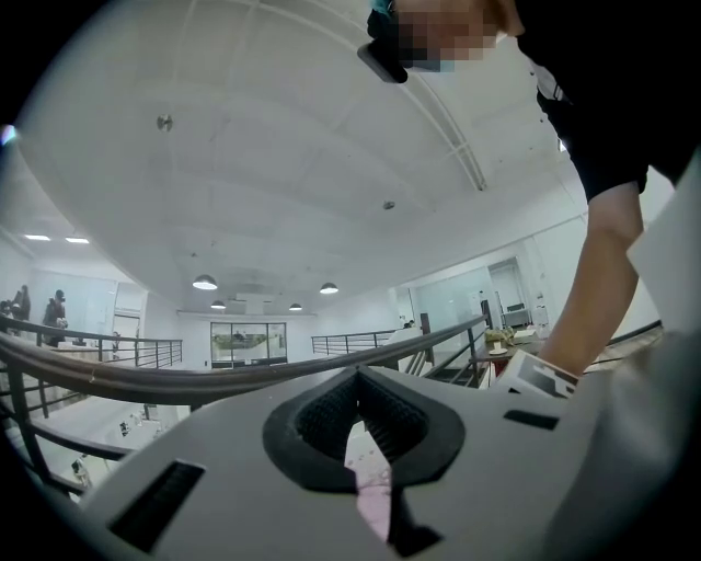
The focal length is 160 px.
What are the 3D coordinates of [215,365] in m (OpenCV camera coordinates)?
(-5.278, 3.212, 4.932)

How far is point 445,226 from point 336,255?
3.232 m

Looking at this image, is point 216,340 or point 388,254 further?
point 216,340

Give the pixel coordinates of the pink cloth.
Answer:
[371,493]

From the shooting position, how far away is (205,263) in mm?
4184

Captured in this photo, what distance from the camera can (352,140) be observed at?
1975 mm

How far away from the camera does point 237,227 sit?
3340 millimetres

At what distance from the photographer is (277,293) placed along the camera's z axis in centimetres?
649.9

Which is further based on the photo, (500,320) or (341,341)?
(341,341)

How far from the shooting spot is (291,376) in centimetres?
39.9

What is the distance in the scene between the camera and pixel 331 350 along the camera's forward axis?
6.216 m

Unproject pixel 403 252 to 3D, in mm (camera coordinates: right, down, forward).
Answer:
(1330, -771, 4087)

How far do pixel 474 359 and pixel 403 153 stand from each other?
2.957m

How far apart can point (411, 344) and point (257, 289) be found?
670.2 cm

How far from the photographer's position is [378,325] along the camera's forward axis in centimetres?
497.9

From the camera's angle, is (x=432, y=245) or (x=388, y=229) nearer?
(x=432, y=245)

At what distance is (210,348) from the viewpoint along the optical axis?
507.4 cm

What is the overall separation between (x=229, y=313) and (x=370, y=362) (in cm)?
716.1
